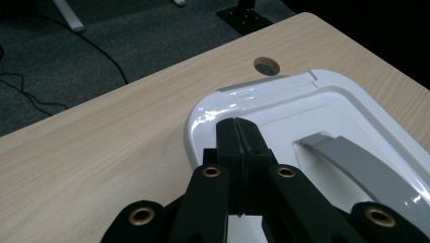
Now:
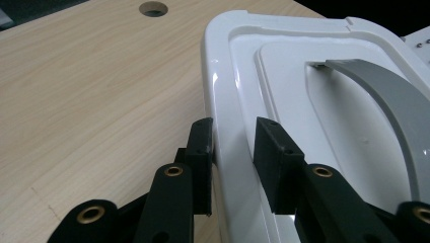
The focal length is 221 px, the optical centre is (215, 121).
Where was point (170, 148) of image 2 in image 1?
hidden
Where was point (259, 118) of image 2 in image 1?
out of view
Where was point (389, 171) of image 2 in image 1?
out of view
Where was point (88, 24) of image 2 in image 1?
[212, 78]
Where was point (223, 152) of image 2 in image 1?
out of view
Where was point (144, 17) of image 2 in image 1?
[259, 74]
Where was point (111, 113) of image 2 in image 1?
hidden
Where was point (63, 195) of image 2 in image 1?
out of view
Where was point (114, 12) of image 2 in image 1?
[232, 66]
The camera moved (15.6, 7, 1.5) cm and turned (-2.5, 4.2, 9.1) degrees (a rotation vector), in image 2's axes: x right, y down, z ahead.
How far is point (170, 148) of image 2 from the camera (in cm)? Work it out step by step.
In image 1: hidden, so can't triangulate
Depth by eye ≈ 24.8 cm
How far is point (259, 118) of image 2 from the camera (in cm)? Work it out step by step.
In image 1: out of view, so can't triangulate
Depth by eye ≈ 10.2 cm
